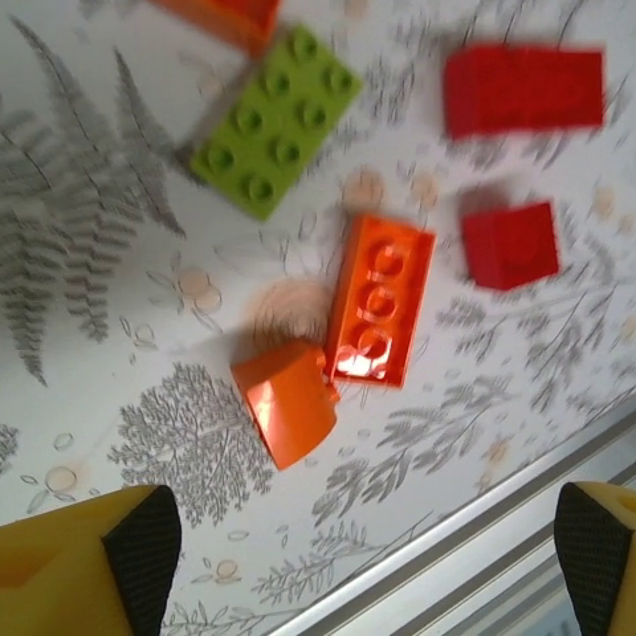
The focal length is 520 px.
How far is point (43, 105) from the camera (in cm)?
15.8
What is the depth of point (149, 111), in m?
0.170
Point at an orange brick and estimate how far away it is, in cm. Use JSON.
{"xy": [379, 319], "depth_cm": 19.9}
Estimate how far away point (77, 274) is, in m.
0.169
